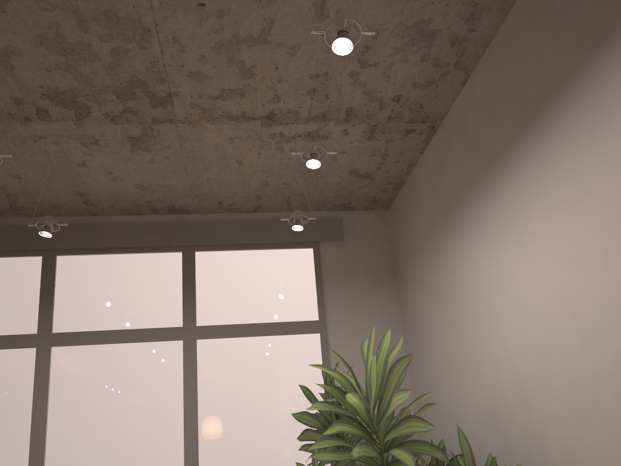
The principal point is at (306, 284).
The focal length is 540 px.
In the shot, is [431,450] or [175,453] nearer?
[431,450]

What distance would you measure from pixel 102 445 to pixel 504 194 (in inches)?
119

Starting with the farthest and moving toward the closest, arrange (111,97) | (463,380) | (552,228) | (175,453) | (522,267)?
(175,453) > (463,380) > (111,97) > (522,267) > (552,228)

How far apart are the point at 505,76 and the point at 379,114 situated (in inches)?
31.6

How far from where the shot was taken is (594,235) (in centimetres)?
190

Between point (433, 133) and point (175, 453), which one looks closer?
point (433, 133)

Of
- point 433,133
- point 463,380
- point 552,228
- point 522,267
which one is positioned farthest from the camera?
point 433,133

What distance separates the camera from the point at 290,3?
7.42 ft

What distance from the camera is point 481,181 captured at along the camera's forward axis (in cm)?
274

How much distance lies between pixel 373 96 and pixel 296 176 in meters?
0.97

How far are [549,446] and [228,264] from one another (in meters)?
2.63

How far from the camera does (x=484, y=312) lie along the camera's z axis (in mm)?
2770

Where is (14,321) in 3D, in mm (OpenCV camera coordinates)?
(-2097, 260, 3840)

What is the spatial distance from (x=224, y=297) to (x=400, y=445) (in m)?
2.11

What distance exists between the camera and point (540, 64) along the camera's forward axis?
2.18m

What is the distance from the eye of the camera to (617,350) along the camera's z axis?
1.80m

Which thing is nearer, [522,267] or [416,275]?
[522,267]

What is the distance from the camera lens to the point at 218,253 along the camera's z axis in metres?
4.15

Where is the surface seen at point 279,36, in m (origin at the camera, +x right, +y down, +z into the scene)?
(-0.12, -1.13, 2.44)

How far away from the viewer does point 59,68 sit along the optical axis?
100 inches

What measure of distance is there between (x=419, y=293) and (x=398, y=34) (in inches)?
70.4

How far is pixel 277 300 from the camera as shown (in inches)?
161

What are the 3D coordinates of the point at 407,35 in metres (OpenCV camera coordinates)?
(0.47, -1.16, 2.50)
